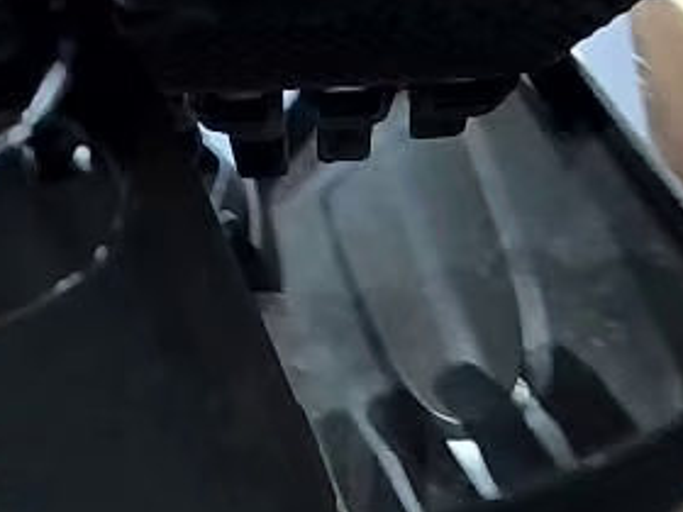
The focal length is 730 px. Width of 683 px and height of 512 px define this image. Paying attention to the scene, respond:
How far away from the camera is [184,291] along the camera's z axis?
6.1cm

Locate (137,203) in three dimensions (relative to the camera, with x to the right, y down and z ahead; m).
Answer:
(-0.016, -0.004, 0.058)

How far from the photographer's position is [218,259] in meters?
0.066

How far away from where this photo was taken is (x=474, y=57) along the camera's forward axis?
0.071 metres

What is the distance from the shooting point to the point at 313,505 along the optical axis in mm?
74

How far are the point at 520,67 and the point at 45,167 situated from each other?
45mm

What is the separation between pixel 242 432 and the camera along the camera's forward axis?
0.219 ft

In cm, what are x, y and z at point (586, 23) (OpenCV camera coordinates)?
(2.1, -2.0, 6.9)

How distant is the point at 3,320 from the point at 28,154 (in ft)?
0.041

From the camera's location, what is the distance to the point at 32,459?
5.9cm

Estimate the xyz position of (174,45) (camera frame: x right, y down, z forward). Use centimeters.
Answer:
(-1.5, -1.8, 6.6)

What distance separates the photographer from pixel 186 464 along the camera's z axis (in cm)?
6.4

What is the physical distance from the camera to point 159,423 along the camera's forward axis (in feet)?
0.201

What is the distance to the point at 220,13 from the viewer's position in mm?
63
